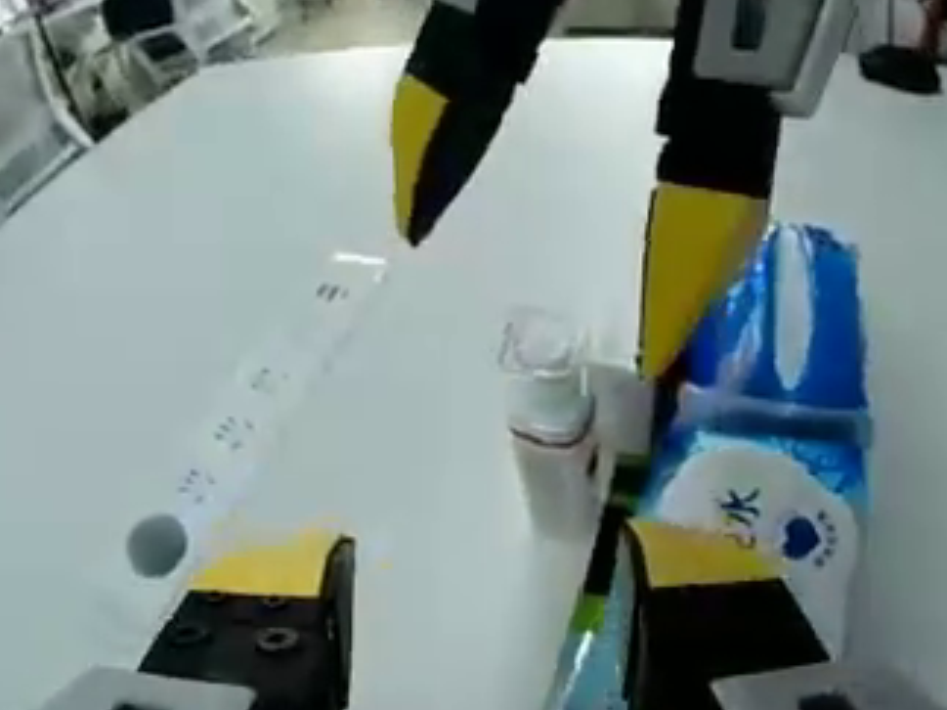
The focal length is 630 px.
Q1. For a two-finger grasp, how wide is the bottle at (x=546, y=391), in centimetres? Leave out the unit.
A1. 2.9

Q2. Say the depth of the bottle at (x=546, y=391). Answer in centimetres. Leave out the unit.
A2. 20.3

